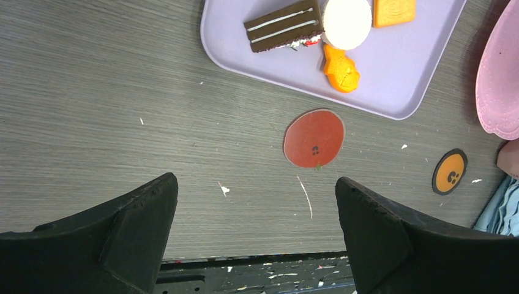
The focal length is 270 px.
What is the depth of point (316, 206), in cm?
37.8
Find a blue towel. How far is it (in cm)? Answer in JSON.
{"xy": [498, 222], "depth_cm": 53.2}
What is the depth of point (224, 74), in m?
0.27
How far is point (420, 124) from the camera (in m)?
0.40
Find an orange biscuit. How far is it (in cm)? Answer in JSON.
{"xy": [390, 13], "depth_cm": 29.8}
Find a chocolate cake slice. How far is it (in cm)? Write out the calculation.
Pixel: (291, 27)
Endpoints: (248, 36), (320, 18)
Size in the image = sqrt((320 - 248)^2 + (36 - 18)^2) = 74 px
Real size: about 7.0 cm
Depth = focal length * real size / size in the image = 270 * 7.0 / 74 = 25.5 cm
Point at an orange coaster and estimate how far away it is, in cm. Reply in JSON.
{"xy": [314, 136], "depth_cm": 33.4}
